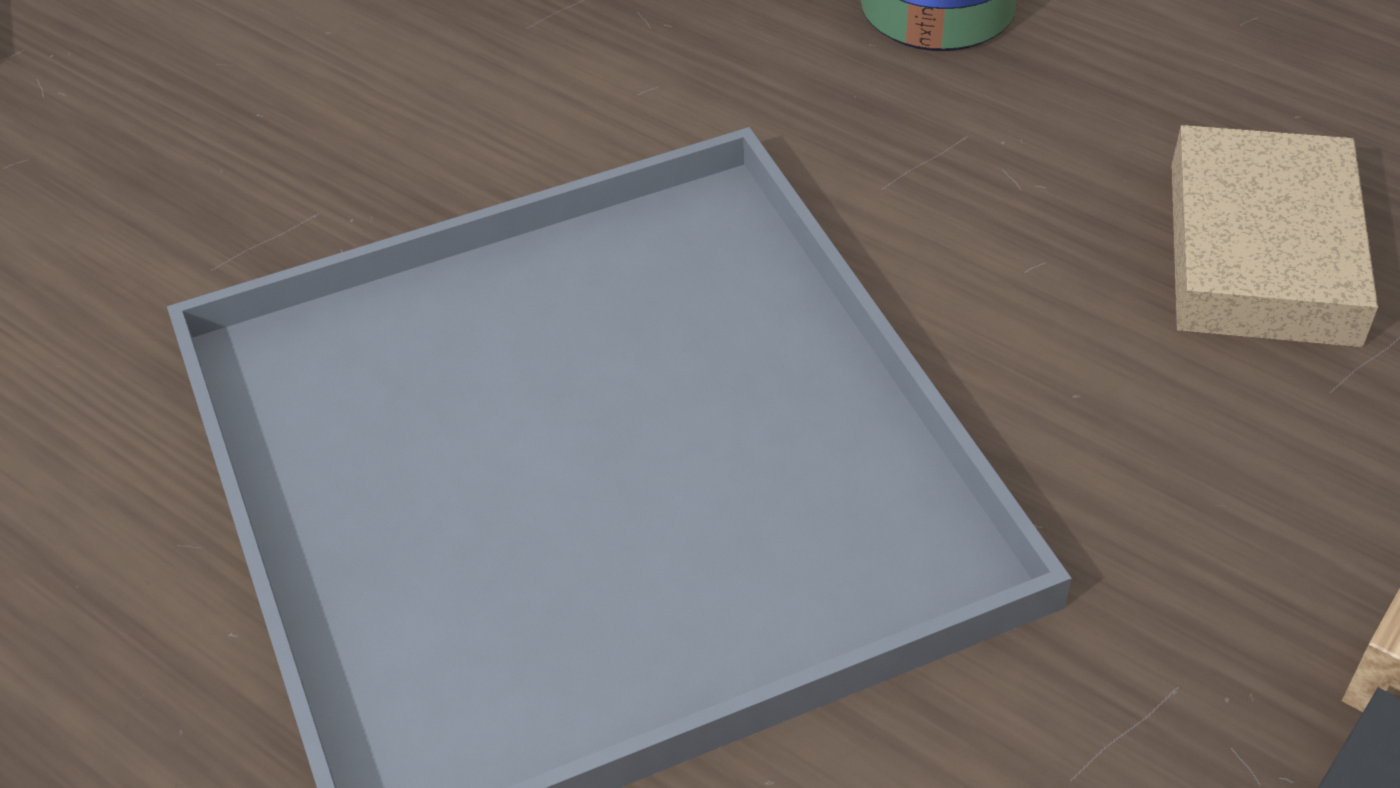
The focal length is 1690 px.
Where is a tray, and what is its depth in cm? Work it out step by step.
Pixel: (595, 482)
Endpoints: (255, 590), (929, 379)
Size in the image = sqrt((929 - 255)^2 + (590 - 379)^2) = 706 px
Physical size: about 29.1 cm
Depth = focal length * physical size / size in the image = 1690 * 29.1 / 706 = 69.7 cm
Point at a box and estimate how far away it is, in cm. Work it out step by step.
Pixel: (1271, 237)
Endpoints: (1174, 228), (1368, 243)
Size in the image = sqrt((1368 - 1174)^2 + (243 - 228)^2) = 195 px
Physical size: about 8.5 cm
Depth = focal length * physical size / size in the image = 1690 * 8.5 / 195 = 73.7 cm
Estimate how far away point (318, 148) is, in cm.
86.9
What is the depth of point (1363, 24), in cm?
90.8
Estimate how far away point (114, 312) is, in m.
0.795
